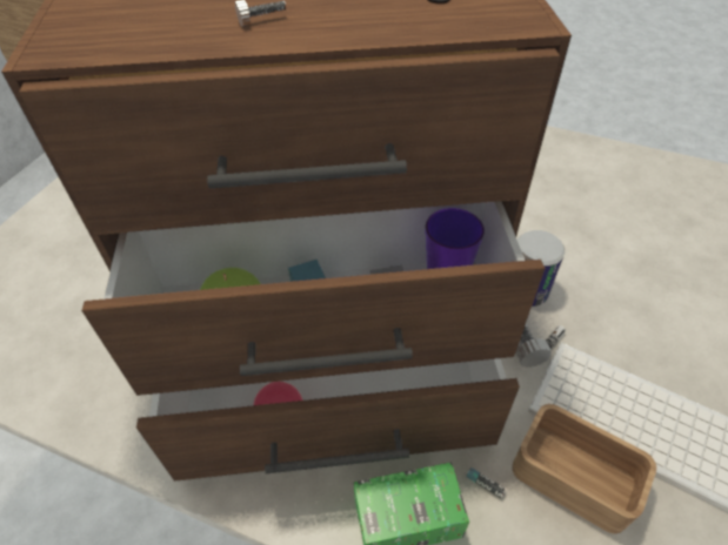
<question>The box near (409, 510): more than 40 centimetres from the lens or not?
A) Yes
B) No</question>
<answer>A)</answer>
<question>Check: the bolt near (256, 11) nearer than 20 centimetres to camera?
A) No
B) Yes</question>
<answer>A)</answer>
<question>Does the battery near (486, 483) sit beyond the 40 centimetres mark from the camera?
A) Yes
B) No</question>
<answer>A)</answer>
